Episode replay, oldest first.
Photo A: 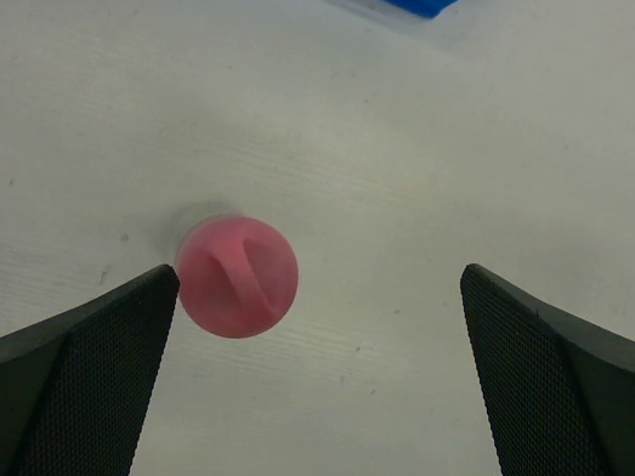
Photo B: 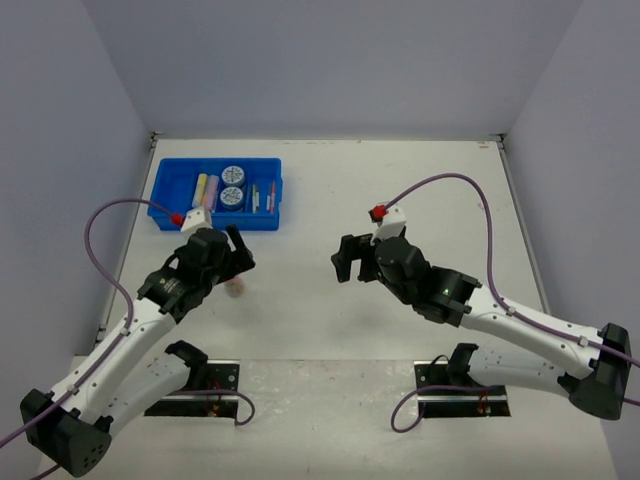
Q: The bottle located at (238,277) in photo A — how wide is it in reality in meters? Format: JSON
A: {"result_m": 0.041}
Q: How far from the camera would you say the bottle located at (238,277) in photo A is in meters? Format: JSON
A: {"result_m": 0.152}
